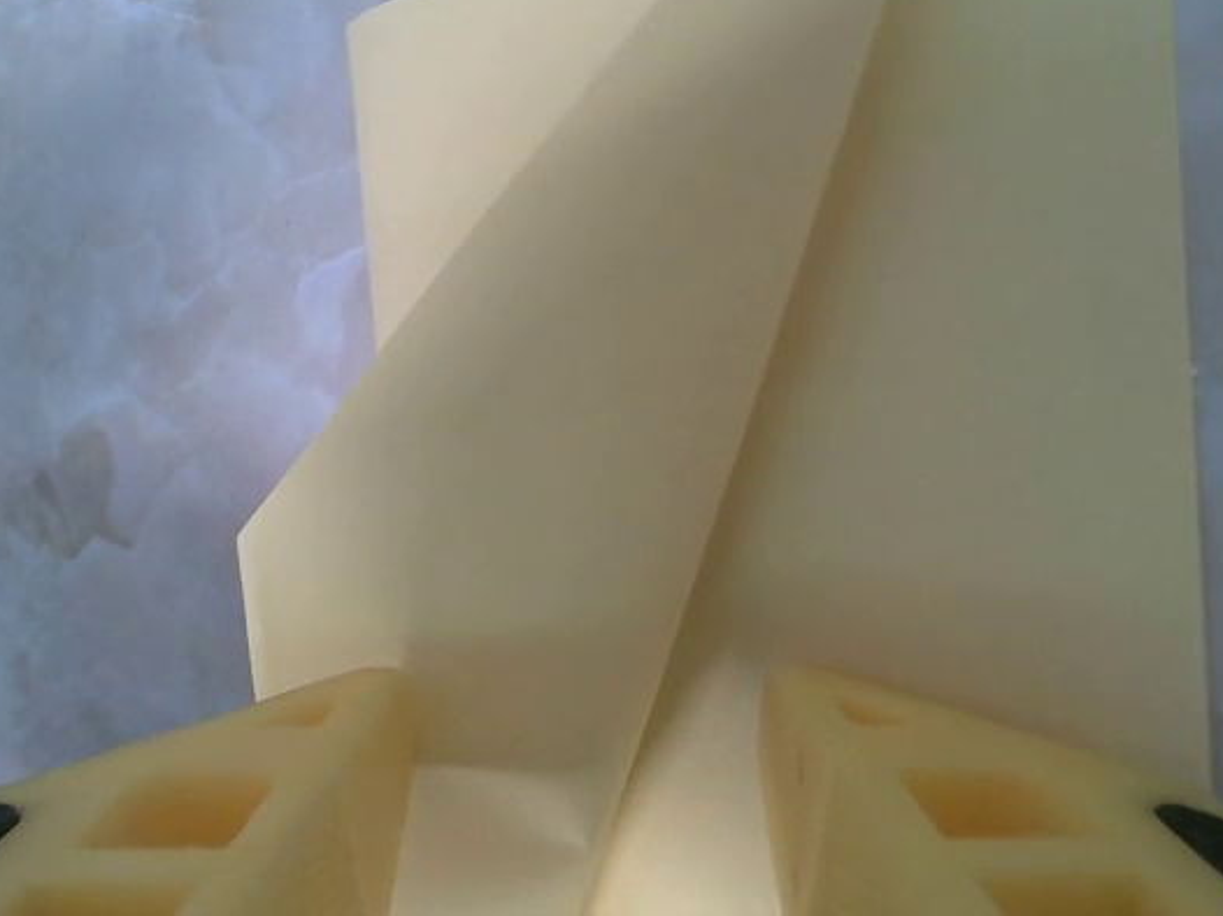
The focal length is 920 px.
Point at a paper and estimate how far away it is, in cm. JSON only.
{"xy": [601, 119], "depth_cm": 9.1}
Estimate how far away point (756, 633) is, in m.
0.09
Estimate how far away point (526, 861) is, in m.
0.11
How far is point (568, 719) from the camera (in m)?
0.10
